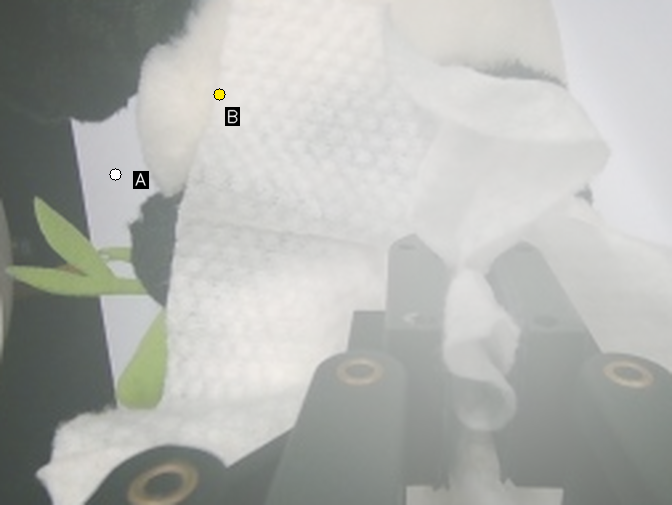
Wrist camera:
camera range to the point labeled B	0.098 metres.
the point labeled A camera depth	0.267 metres.
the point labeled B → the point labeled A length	0.187 metres.
